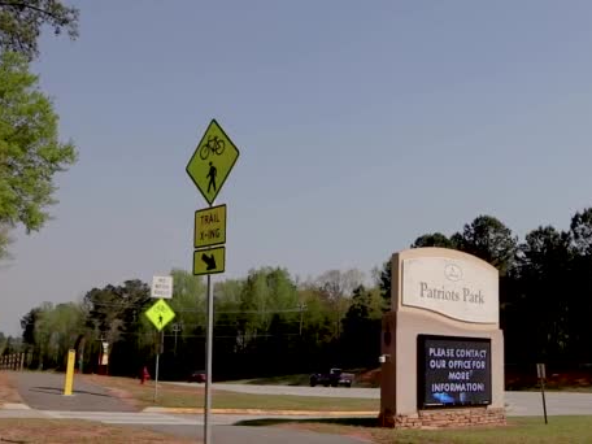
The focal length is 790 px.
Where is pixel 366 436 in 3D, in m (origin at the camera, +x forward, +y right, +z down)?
(17.55, 1.57, 4.77)

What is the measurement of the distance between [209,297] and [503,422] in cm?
1398

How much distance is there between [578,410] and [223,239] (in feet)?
78.0

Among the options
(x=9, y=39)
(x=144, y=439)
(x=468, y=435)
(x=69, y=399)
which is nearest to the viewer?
(x=144, y=439)

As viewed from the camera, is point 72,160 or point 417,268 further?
point 72,160

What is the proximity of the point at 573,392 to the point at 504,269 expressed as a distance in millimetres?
22517

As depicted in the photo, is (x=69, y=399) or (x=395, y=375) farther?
(x=69, y=399)

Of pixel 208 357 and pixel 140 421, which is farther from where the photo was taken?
pixel 140 421

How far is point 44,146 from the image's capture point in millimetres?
34017

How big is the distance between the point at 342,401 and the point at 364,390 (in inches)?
789

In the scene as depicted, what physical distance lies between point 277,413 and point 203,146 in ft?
54.5

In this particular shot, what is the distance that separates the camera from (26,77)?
3350cm

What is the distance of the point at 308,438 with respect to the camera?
56.0 ft

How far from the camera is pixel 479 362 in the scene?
69.2ft

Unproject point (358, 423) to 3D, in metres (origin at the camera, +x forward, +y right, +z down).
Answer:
(19.99, 1.59, 5.10)

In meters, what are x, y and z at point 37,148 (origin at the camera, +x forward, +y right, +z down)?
(33.93, -10.96, -3.11)

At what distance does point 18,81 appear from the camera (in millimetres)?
33134

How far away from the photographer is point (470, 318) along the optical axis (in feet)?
69.0

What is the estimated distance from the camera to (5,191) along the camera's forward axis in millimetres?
31965

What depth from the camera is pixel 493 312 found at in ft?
72.0

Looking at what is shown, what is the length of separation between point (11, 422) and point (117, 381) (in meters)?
22.9

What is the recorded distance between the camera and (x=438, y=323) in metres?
19.9

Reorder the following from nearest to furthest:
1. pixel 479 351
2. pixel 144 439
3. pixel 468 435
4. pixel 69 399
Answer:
1. pixel 144 439
2. pixel 468 435
3. pixel 479 351
4. pixel 69 399
